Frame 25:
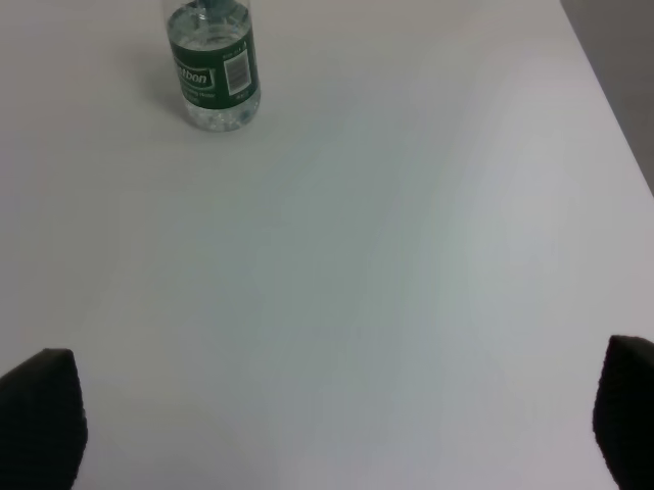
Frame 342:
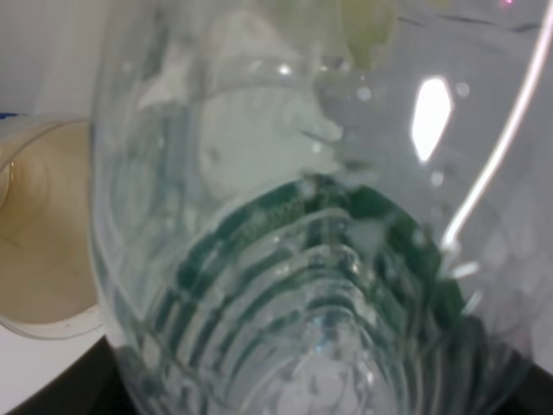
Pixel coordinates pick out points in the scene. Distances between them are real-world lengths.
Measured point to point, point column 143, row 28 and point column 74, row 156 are 8 cm apart.
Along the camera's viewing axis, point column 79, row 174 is 24 cm out.
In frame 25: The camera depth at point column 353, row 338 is 37 cm.
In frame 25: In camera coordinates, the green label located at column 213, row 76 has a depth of 45 cm.
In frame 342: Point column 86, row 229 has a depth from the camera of 24 cm.
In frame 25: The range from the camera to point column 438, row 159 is 47 cm.
